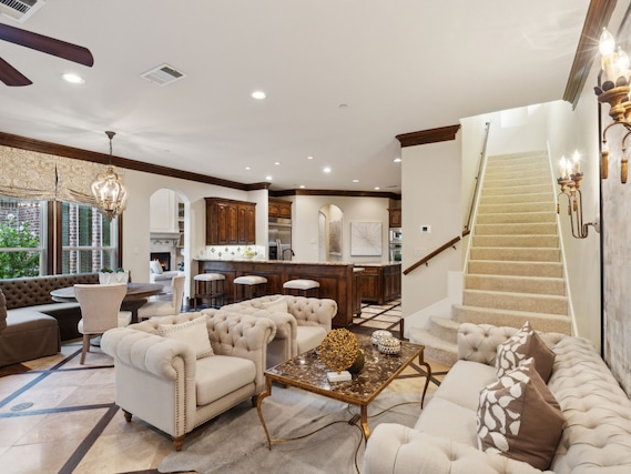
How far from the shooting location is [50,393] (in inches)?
120

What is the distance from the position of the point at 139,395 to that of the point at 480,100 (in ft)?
13.4

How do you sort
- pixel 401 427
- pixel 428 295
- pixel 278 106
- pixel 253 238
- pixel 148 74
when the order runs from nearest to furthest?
pixel 401 427
pixel 148 74
pixel 278 106
pixel 428 295
pixel 253 238

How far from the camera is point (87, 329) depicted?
3.71 metres

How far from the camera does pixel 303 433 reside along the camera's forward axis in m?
2.43

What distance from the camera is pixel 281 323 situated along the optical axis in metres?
3.07

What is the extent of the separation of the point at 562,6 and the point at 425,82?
3.66ft

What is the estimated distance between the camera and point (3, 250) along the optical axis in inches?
187

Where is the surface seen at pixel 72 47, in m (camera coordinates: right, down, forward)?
(-1.22, -0.95, 1.66)

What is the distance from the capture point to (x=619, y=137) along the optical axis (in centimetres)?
189

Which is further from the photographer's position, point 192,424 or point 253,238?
point 253,238

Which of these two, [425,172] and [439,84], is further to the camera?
[425,172]

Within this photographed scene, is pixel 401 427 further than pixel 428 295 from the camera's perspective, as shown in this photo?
No

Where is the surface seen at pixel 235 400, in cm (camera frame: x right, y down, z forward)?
(-62, 125, 257)

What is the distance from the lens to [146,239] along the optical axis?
616 centimetres

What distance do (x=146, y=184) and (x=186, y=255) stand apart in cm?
177

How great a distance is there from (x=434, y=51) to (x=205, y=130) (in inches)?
116

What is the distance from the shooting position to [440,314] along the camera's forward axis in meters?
4.42

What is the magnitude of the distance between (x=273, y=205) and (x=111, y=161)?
3950mm

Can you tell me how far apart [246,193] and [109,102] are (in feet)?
16.6

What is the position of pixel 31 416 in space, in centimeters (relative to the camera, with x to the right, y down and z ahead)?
(-226, 143, 263)

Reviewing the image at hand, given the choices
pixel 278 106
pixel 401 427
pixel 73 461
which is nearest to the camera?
pixel 401 427

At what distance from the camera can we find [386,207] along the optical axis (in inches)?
389
